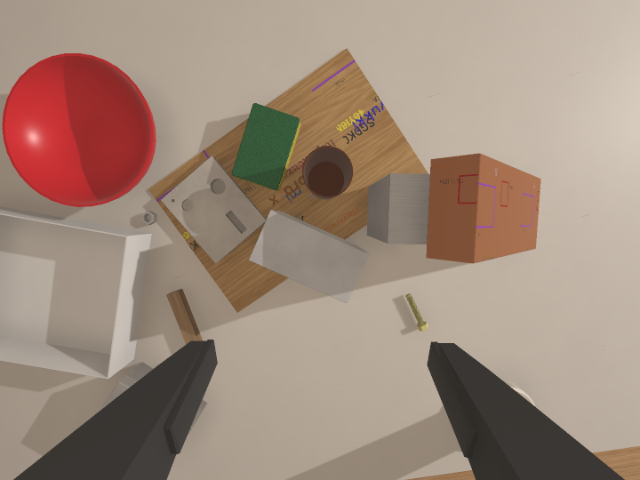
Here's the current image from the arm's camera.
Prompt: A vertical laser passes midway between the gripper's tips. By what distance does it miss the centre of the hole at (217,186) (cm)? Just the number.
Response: 15.5

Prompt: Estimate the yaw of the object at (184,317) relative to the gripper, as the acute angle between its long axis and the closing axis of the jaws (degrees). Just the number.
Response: 70

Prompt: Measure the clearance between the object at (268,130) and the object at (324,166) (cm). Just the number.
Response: 2.7

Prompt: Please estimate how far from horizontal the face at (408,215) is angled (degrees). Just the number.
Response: 0

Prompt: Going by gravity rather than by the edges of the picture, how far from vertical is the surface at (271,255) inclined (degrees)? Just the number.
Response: 90

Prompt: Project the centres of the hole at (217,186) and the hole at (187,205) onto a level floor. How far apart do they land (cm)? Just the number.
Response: 4.7

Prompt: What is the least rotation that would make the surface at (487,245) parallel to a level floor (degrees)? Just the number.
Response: 44

